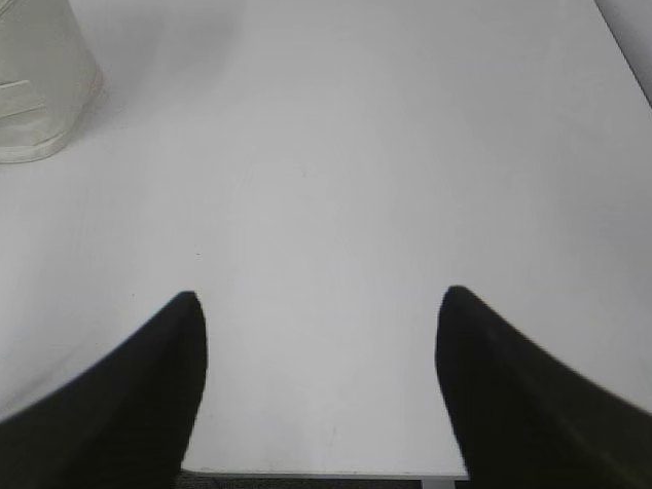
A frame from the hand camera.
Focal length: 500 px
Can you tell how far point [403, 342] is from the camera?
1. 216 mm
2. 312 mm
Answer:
2. 312 mm
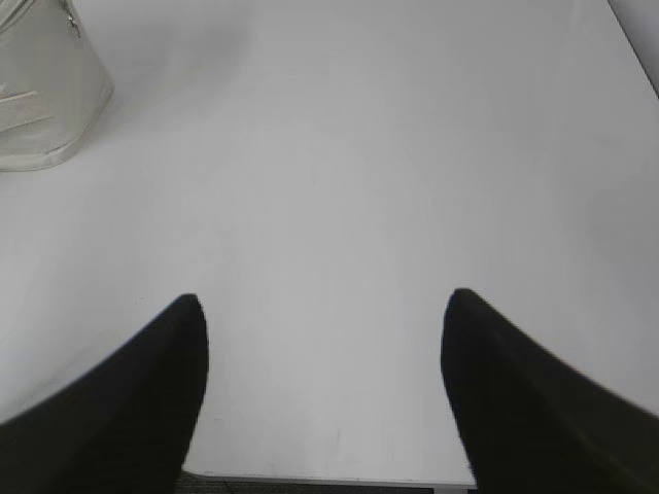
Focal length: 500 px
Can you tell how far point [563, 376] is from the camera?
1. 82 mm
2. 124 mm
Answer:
1. 82 mm
